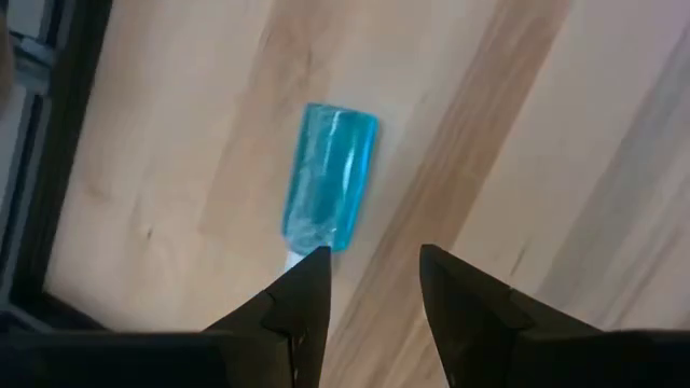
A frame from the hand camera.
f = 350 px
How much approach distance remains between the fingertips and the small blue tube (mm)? 59 millimeters.
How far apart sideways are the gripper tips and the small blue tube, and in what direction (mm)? 19 millimeters left.
